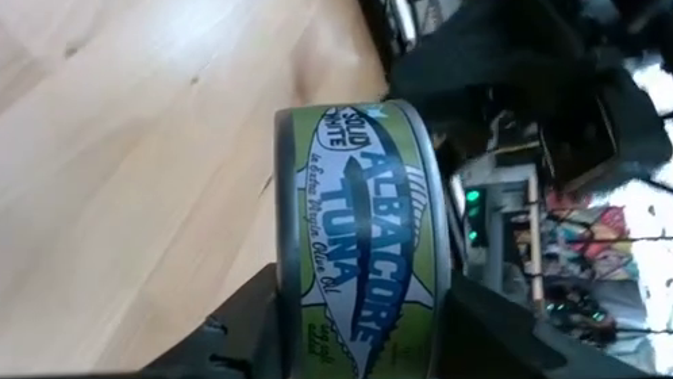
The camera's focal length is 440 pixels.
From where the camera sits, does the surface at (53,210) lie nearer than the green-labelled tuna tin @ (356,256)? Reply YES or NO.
NO
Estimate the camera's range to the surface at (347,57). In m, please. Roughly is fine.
Somewhere near 0.45 m.
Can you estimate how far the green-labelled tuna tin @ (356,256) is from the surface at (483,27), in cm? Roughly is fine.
My estimate is 16 cm.
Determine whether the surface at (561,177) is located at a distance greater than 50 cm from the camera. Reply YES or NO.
NO
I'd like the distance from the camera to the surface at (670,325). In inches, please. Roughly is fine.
Roughly 130 in from the viewpoint.
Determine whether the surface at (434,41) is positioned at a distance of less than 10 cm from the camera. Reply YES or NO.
NO
